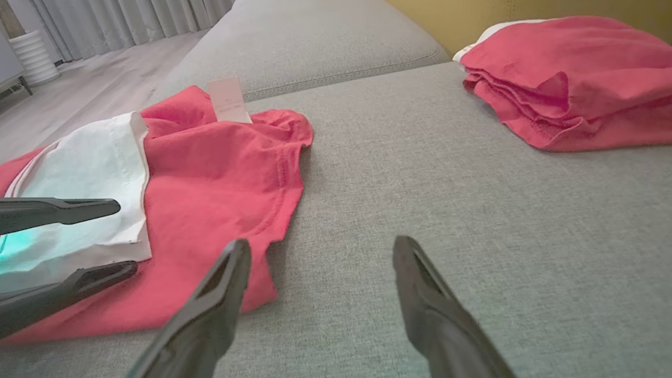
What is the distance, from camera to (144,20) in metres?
3.298

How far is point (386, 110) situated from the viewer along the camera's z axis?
31.8 cm

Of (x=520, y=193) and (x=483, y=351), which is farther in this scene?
(x=520, y=193)

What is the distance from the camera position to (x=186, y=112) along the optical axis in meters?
0.310

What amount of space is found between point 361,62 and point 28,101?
281.7cm

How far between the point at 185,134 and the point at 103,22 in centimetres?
393.9

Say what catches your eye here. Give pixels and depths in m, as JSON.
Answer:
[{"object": "seat", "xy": [518, 240], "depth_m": 0.182}]

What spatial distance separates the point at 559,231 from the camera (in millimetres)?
184

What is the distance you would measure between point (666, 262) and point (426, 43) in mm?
539

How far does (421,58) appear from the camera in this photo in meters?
0.600

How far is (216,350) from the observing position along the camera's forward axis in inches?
3.07

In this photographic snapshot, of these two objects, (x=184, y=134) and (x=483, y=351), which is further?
(x=184, y=134)

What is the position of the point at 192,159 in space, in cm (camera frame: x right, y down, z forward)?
(-10.0, -2.1, 24.4)

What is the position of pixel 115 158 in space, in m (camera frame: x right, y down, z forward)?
(-0.151, -0.021, 0.236)

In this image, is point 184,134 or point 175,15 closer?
point 184,134

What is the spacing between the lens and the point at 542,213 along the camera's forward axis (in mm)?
195

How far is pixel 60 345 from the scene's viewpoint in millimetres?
164

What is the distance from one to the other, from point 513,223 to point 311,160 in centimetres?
13.9
